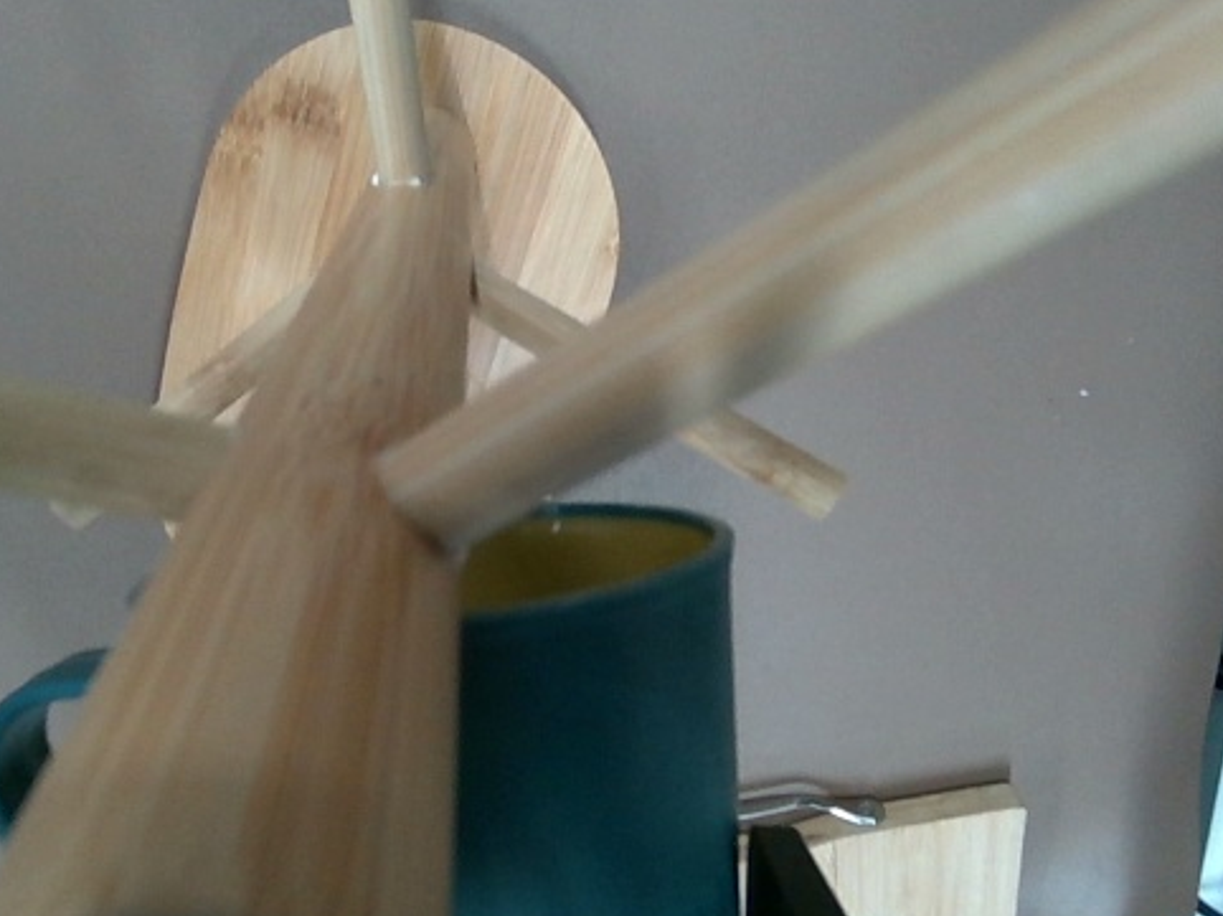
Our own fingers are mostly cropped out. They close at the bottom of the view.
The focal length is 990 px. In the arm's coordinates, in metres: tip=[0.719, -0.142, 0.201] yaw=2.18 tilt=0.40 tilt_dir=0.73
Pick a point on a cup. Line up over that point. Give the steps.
Cup: at (600, 757)
Spot straight below the gripper: (455, 420)
Offset right in the picture ≈ 0.019 m
Offset up in the picture ≈ 0.052 m (measured parallel to the ground, though from here the point appears below the landing spot)
Picture right, in the arm's axes = (cos(yaw), sin(yaw)) = (cos(2.18), sin(2.18)) = (-0.572, 0.820)
Picture up, in the arm's axes = (-sin(yaw), cos(yaw)) = (-0.820, -0.572)
Move = offset right × picture right + offset up × picture up = 0.019 × (-0.572, 0.820) + 0.052 × (-0.820, -0.572) = (-0.054, -0.014) m
Target = tip + move = (0.719, -0.142) + (-0.054, -0.014) = (0.665, -0.156) m
Distance to move = √((-0.054)² + (-0.014)²) = 0.056 m
Lined up before moving (within 0.02 m)? 0.056 ≥ 0.02, so no
